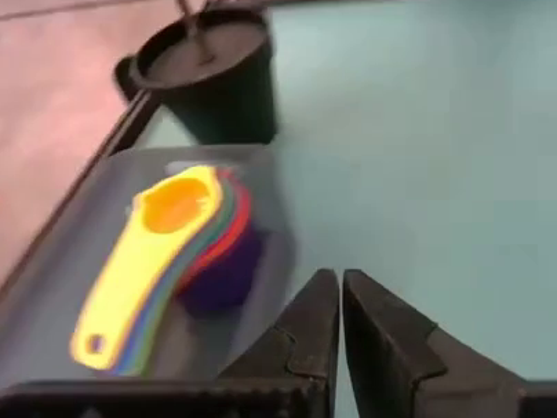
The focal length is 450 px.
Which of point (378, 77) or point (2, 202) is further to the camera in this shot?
point (2, 202)

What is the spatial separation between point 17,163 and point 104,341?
233.3 cm

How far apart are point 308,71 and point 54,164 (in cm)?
198.5

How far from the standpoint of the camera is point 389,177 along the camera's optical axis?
1.131 ft

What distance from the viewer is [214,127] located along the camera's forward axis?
37.5 centimetres

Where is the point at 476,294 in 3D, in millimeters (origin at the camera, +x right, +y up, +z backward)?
(120, -52, -265)

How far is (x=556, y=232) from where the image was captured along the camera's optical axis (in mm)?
276

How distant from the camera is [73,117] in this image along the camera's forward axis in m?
2.361

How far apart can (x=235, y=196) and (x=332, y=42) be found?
0.916ft

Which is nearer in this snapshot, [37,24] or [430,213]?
[430,213]

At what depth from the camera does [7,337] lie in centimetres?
34.3

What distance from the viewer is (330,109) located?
417 millimetres

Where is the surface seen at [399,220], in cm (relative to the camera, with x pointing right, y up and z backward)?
(8.7, -0.8, -31.6)

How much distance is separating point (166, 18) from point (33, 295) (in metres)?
2.768

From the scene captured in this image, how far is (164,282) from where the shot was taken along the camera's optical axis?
0.252 metres

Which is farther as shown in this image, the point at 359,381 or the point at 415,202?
the point at 415,202

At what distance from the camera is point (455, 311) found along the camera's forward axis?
263mm

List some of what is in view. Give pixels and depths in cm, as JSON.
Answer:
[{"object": "measuring cups", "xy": [178, 255], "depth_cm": 25.6}]
